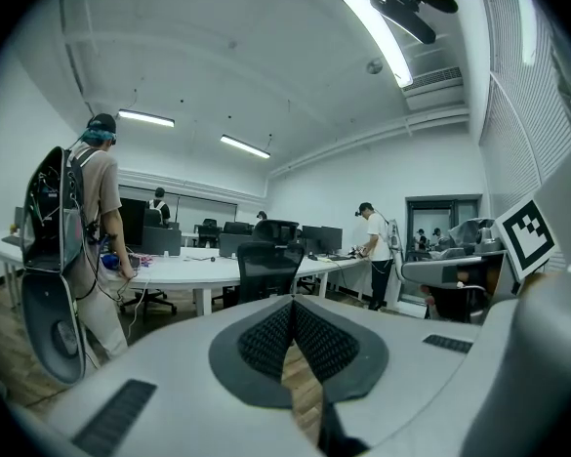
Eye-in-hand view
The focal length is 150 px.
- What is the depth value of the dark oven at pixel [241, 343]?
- I don't see a dark oven.
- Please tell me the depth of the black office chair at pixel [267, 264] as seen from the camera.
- 1.00 m.
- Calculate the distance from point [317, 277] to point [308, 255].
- 1.45 m.
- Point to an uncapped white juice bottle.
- I can't answer that: there isn't an uncapped white juice bottle in the photo.
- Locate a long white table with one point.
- [199, 269]
